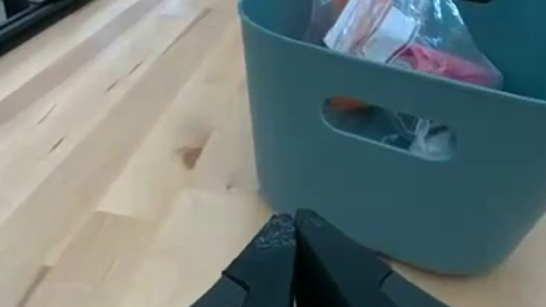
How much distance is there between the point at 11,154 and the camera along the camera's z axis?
0.33 meters

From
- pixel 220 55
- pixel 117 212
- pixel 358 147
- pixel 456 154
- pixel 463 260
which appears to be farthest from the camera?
pixel 220 55

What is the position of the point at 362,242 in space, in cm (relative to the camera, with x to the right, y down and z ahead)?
(5.0, 5.0, 27.2)

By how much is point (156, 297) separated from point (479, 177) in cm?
16.6

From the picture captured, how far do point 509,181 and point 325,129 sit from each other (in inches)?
3.29

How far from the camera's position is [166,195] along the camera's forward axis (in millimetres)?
307

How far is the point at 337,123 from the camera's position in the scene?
0.25m

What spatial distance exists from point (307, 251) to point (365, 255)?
11 millimetres

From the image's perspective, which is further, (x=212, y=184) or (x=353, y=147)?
(x=212, y=184)

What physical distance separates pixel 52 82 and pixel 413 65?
0.30 meters

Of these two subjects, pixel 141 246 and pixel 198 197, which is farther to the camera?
pixel 198 197

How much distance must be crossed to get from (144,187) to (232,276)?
0.25 m

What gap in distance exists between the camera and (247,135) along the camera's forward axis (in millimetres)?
371

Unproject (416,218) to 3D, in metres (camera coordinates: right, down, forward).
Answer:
(0.071, 0.033, 0.244)

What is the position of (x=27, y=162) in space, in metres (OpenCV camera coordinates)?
(-0.169, 0.006, 0.322)

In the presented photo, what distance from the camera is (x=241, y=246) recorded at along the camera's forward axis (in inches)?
10.88

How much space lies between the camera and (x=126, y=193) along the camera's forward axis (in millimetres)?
305

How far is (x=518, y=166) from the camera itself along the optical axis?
20.5 centimetres

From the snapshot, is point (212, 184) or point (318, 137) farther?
point (212, 184)

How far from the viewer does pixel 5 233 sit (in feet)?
0.88

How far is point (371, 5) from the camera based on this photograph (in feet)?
1.05

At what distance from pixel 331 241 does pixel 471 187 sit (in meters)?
0.15

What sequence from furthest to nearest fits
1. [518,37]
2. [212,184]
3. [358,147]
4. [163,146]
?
[518,37]
[163,146]
[212,184]
[358,147]
